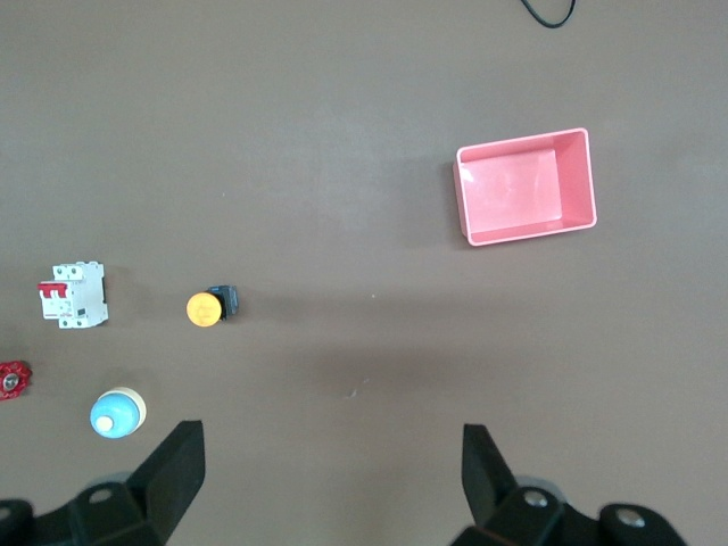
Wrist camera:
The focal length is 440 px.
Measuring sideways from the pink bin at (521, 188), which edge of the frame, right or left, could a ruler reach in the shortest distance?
right
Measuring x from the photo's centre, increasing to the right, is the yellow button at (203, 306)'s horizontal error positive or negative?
negative
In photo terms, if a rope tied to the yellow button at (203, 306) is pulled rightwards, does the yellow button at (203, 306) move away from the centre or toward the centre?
toward the centre
